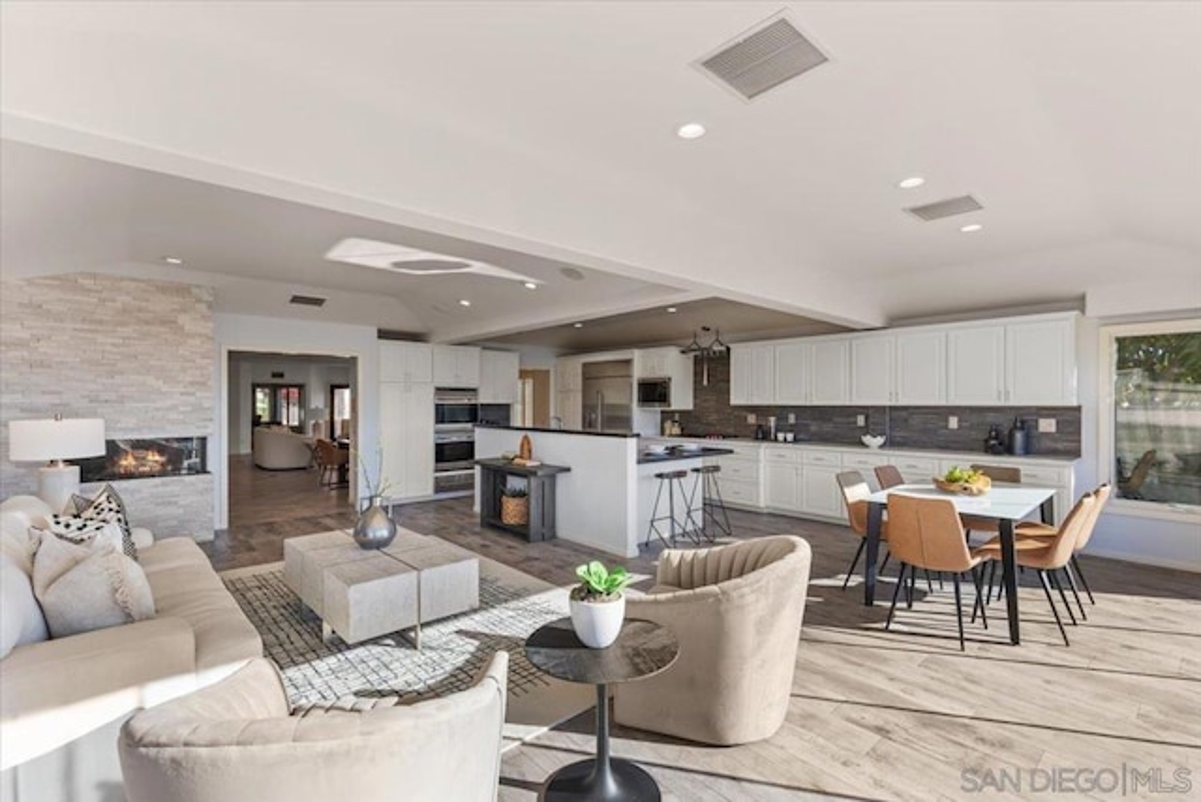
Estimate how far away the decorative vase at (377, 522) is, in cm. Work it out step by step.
Edges: (374, 495), (374, 549)
Actual span ≈ 36.5 cm
Span in pixels = 549 - 495 = 54 px
Focal length ≈ 570 px
Distance = focal length × actual span / span in pixels = 570 × 36.5 / 54 = 385.3 cm
